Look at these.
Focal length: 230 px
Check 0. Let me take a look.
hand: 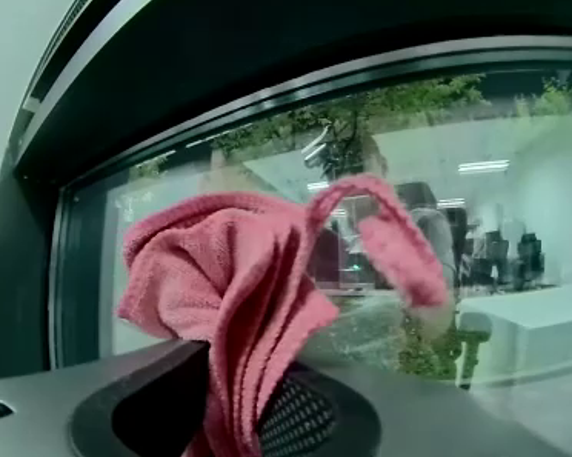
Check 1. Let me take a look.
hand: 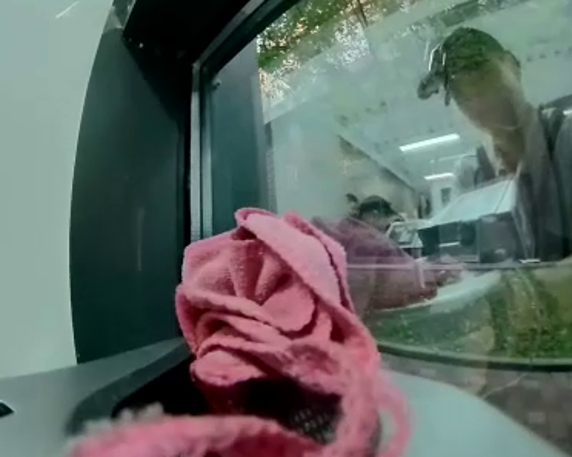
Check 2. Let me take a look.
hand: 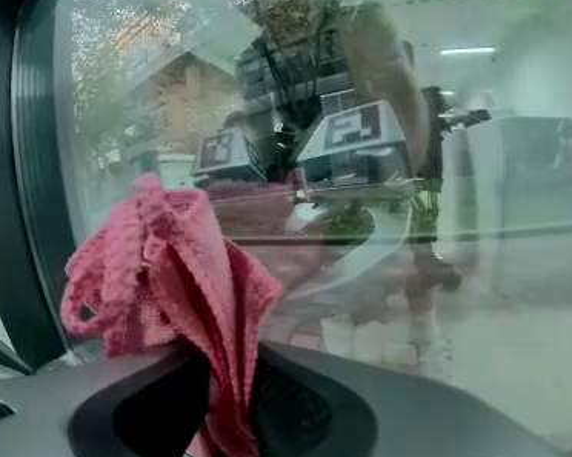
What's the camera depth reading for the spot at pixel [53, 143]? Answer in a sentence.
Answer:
Looking through the camera, the spot at pixel [53, 143] is about 28.6 cm away.
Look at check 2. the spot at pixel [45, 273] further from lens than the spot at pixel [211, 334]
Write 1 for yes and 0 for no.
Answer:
1
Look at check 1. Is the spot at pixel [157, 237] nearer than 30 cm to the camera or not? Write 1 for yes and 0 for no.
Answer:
1
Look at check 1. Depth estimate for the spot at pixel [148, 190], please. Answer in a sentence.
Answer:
From where the picture was taken, the spot at pixel [148, 190] is about 16.1 cm away.
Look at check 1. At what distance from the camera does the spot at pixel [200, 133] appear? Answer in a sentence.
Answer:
The estimated depth of the spot at pixel [200, 133] from the camera is 19.7 cm.
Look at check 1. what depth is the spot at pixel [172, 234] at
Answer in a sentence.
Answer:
Seen from the camera, the spot at pixel [172, 234] lies at a depth of 17.4 cm.
